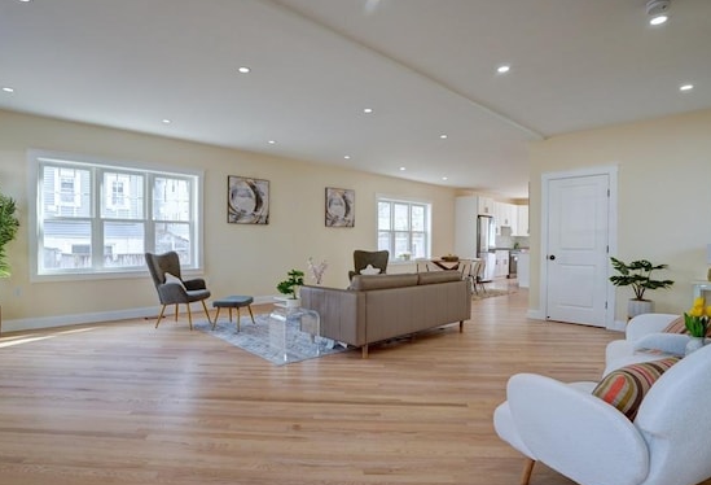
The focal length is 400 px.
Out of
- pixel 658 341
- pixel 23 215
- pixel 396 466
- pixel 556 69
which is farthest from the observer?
pixel 23 215

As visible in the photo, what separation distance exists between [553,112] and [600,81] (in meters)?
0.93

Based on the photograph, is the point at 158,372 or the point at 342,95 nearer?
the point at 158,372

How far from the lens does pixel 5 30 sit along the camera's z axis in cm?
291

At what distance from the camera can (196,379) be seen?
3.18 metres

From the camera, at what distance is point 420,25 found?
113 inches

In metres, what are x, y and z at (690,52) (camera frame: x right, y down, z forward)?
(2.67, -1.51, 3.31)

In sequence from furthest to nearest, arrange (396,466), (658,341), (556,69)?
(556,69) → (658,341) → (396,466)

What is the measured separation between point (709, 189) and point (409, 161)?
171 inches

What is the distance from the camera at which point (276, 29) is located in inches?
114

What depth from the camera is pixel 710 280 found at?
175 inches

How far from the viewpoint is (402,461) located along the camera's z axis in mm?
2030

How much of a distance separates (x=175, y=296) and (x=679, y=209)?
6297 millimetres

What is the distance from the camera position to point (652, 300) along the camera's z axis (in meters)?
5.06

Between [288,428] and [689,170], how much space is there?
5.42 m

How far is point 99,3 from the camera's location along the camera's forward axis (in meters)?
2.58

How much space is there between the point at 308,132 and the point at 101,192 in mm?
3016

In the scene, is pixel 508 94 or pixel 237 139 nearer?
pixel 508 94

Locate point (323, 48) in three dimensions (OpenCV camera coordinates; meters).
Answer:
(-0.26, -1.53, 3.20)

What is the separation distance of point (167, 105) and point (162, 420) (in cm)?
353

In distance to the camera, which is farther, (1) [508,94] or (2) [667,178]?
(2) [667,178]

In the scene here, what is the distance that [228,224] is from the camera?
6.65 meters

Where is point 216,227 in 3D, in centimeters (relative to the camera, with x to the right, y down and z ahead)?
(-230, -24, 651)
